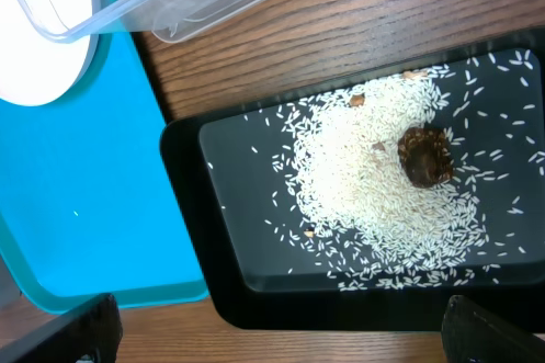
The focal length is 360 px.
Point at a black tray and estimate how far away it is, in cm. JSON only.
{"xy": [544, 298], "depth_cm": 24.4}
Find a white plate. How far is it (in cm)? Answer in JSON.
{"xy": [27, 68], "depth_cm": 33.4}
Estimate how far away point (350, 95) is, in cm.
25.2
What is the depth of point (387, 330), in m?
0.269
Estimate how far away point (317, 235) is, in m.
0.299
